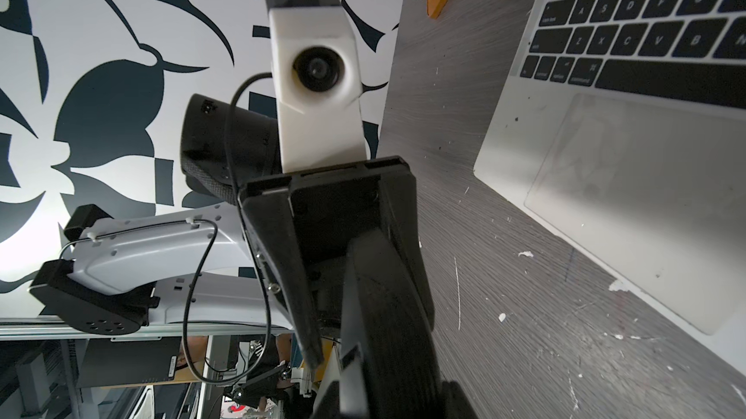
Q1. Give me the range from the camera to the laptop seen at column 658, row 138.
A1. ~163 millimeters

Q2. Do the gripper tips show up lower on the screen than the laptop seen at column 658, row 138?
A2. yes

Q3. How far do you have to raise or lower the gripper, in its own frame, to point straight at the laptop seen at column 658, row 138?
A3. up by 58 millimeters

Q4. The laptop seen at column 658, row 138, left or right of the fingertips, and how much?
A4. right by 145 millimeters

